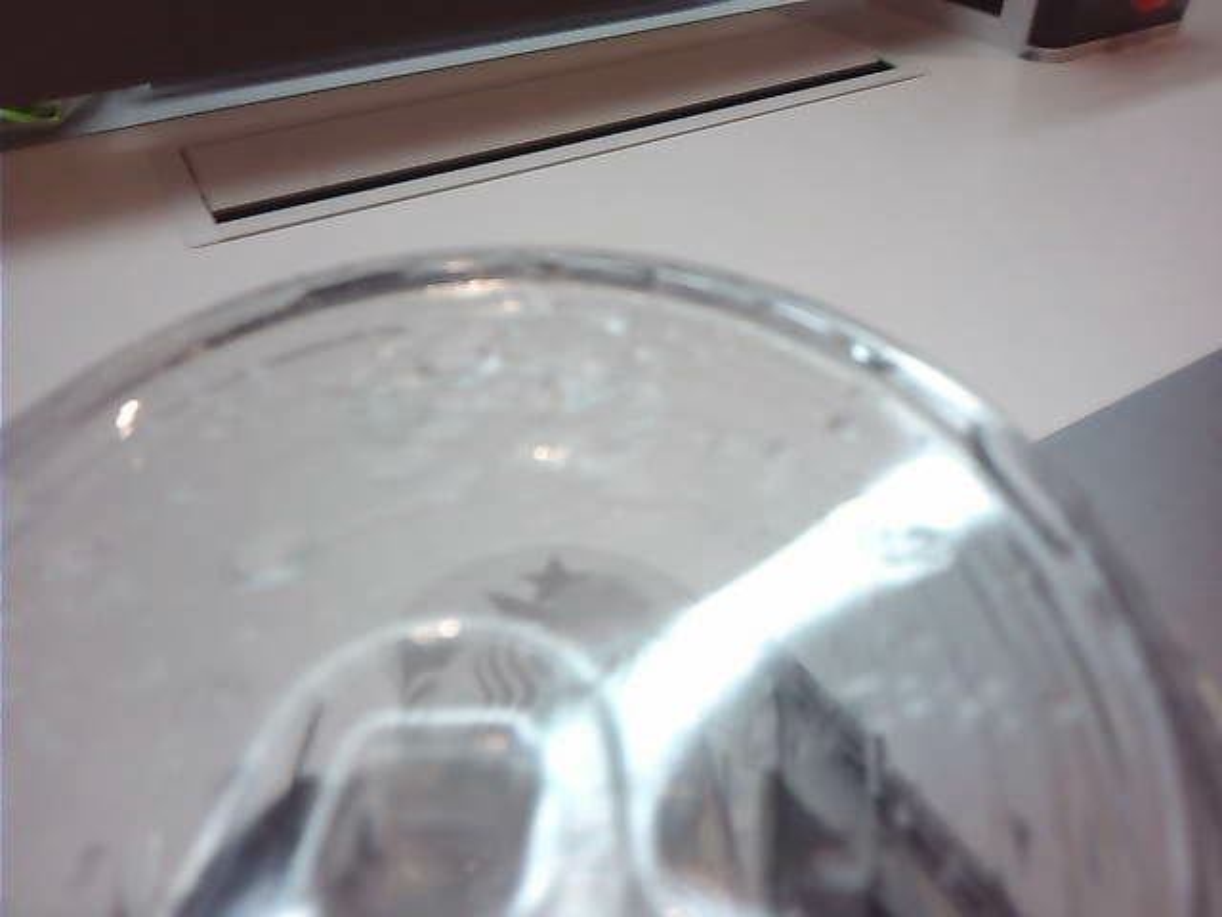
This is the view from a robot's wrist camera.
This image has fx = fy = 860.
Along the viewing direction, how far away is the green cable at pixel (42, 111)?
16.9 inches
